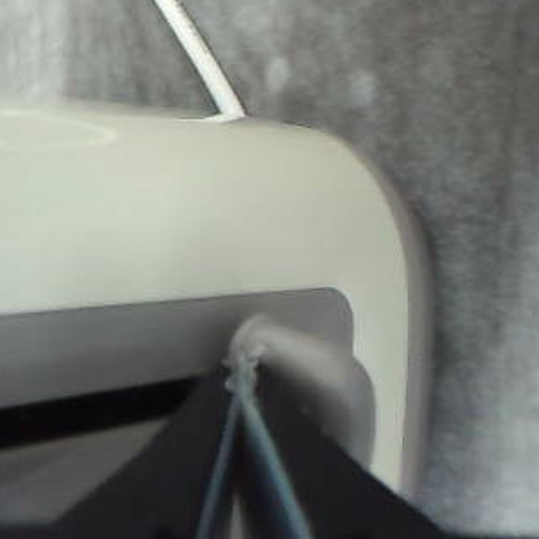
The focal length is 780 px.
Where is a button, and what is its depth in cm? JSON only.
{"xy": [296, 353], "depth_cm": 13.4}
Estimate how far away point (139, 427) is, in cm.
13.1
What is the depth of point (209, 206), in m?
0.142
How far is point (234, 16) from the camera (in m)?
0.245
